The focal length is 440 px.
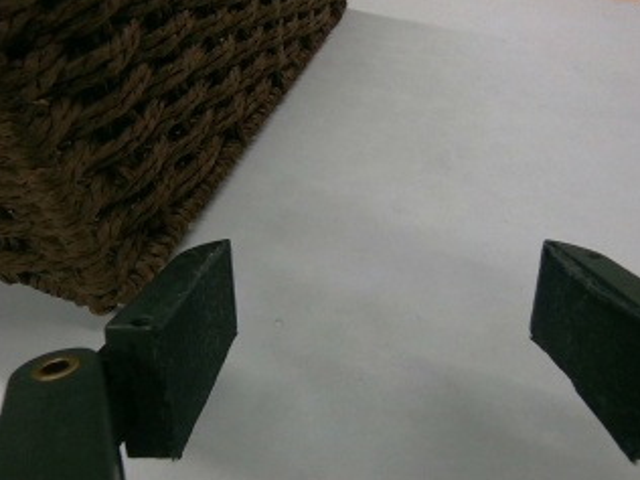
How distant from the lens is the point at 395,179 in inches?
7.33

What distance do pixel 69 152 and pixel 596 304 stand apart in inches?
4.57

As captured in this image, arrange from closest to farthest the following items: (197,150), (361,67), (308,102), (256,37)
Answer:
1. (197,150)
2. (256,37)
3. (308,102)
4. (361,67)

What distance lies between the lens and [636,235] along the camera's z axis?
0.165 m

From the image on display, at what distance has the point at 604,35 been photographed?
0.960 feet

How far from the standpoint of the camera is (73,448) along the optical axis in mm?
50

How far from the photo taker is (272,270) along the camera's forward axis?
0.501ft

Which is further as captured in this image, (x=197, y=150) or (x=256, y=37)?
(x=256, y=37)

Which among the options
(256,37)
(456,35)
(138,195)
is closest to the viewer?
(138,195)

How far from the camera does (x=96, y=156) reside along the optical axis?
0.371 ft

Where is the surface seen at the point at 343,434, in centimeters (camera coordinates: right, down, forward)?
(0.6, 5.1, 11.6)

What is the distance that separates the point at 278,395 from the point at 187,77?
0.339 ft

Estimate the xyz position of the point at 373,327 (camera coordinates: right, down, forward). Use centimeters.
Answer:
(1.7, 2.7, 13.8)

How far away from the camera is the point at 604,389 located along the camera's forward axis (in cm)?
7.4

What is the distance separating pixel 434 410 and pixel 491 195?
3.83 inches

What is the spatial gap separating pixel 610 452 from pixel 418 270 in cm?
7.5

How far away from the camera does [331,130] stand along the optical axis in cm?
20.9

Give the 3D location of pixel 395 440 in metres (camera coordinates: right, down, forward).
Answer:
(0.020, 0.053, 0.115)

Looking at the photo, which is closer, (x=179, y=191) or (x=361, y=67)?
(x=179, y=191)

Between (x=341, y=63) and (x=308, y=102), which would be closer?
(x=308, y=102)

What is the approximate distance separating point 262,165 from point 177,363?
0.131 metres

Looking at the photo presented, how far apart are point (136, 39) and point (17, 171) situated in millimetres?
44

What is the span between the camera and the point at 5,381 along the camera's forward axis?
12.6cm
